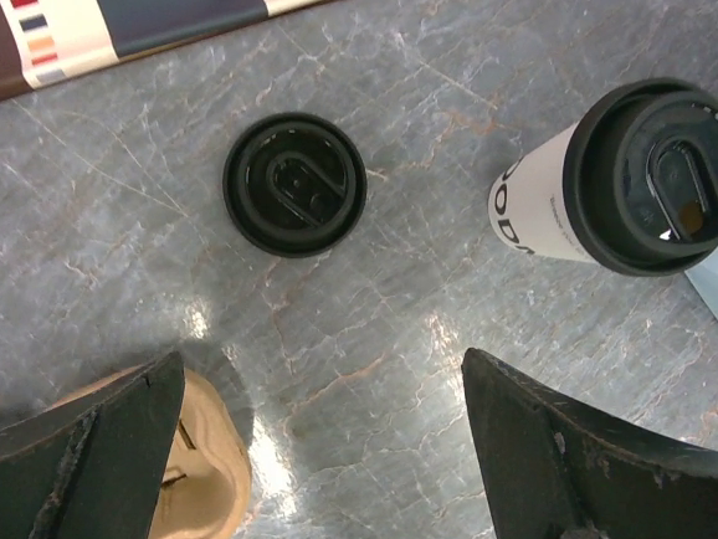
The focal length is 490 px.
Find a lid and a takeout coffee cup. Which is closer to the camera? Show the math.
Lid: at (293, 173), depth ≈ 29.2 cm
Takeout coffee cup: at (616, 193), depth ≈ 20.5 cm
Comparison: 20.5 < 29.2
Closer: takeout coffee cup
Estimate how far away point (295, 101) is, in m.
0.305
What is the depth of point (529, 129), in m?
0.327
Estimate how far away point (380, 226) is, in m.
0.318
